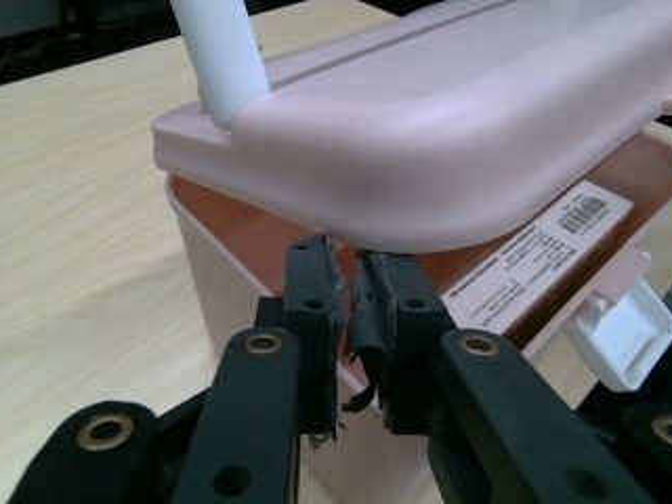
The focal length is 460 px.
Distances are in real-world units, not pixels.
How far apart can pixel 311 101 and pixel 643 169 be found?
0.222 metres

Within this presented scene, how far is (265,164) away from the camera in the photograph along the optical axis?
0.405 feet

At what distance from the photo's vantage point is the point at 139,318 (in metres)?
0.290

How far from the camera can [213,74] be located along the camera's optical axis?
12.3 cm

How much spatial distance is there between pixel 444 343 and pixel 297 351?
0.077 feet

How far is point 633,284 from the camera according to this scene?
0.172 m

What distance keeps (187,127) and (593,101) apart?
129mm

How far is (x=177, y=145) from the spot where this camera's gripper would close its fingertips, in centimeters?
9.6

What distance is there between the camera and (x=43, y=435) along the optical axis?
9.25 inches

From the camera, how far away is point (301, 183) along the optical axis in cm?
11.1

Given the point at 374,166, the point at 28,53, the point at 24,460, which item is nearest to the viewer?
the point at 374,166

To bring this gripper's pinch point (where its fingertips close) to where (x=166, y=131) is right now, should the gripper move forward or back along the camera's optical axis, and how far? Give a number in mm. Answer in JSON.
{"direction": "forward", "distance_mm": 57}

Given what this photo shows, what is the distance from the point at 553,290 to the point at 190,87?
43.7cm

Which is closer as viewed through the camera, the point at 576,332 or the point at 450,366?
the point at 450,366

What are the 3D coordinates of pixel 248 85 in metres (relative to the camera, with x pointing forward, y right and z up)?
(0.124, -0.024, 0.046)

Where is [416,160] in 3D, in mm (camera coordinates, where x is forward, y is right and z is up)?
(90, 16, 18)

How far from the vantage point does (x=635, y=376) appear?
0.569 ft

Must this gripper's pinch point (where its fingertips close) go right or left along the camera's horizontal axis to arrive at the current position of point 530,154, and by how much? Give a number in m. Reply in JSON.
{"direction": "right", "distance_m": 0.039}

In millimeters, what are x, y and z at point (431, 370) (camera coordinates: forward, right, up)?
(79, 16, -20)

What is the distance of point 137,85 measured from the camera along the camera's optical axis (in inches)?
19.65

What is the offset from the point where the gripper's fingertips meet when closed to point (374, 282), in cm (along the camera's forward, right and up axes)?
(-1.9, 0.6, 0.1)

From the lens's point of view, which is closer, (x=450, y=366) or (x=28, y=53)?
(x=450, y=366)

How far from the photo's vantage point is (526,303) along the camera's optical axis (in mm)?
200

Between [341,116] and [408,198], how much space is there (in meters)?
0.022

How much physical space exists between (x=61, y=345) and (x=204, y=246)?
0.526 ft

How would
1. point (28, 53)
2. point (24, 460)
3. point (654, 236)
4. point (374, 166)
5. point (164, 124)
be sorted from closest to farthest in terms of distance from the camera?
point (374, 166) < point (164, 124) < point (24, 460) < point (654, 236) < point (28, 53)
